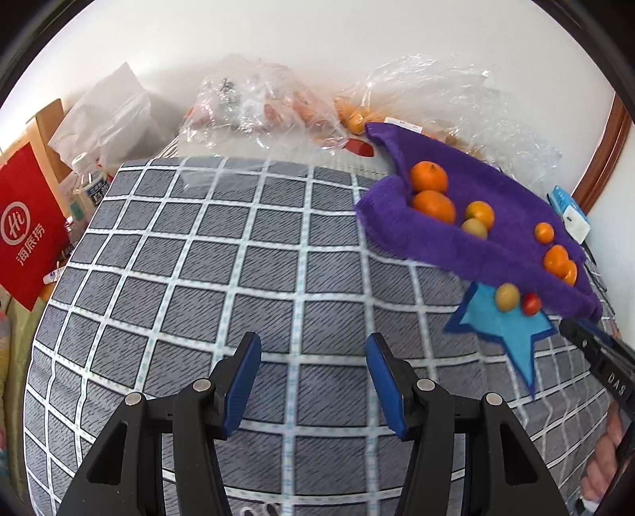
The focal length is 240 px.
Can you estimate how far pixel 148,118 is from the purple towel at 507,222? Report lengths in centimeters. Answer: I get 58.0 cm.
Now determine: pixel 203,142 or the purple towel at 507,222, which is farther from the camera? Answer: Looks like the purple towel at 507,222.
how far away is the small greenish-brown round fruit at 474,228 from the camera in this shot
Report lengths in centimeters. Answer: Looks like 18.3 cm.
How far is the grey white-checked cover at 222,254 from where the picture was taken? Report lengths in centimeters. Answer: The camera is 16.0 cm from the grey white-checked cover at 222,254.
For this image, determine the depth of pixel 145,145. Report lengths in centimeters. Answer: I'd say 31.1 cm.
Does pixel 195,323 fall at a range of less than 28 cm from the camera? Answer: Yes
